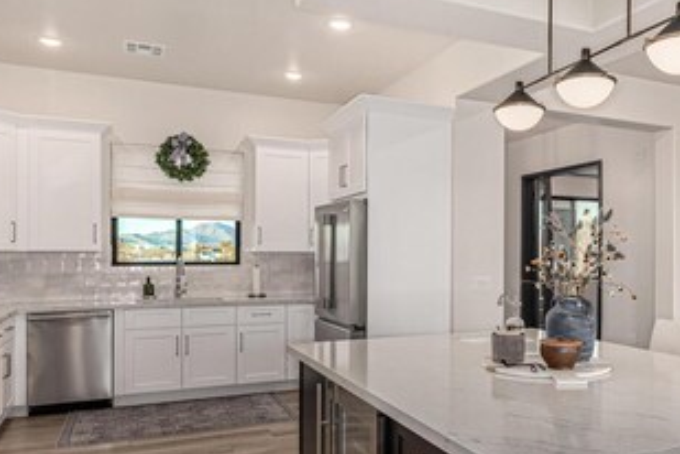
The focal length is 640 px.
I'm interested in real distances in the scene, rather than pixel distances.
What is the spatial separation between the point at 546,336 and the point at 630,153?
4.21 meters

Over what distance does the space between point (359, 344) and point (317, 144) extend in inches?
143

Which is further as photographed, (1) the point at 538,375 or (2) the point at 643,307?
(2) the point at 643,307

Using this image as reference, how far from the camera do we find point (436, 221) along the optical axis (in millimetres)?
4672

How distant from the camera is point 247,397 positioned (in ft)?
19.4

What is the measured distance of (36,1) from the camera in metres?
4.55

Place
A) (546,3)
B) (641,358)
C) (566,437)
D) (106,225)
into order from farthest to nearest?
(106,225), (546,3), (641,358), (566,437)

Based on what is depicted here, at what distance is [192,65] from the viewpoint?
5.76 m

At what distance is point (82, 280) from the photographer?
623cm

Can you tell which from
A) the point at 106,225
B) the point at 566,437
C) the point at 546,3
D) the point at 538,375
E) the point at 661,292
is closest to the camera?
the point at 566,437

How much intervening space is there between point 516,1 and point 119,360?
14.1ft

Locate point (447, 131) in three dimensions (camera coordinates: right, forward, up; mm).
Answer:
(827, 4725, 707)

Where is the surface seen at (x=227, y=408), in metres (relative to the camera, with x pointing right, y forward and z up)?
(-0.89, 5.52, -1.52)

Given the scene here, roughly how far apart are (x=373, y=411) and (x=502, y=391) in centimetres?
42

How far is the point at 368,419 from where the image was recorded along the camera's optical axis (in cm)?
208

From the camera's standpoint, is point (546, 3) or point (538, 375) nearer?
point (538, 375)

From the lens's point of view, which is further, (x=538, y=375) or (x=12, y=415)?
(x=12, y=415)

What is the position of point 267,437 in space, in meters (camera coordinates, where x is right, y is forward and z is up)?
(-0.48, 4.63, -1.50)

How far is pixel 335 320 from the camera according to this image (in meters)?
4.84

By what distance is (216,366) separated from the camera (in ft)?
19.3

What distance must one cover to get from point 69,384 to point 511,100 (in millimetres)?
4328

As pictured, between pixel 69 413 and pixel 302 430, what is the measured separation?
10.8 feet

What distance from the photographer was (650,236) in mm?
5531
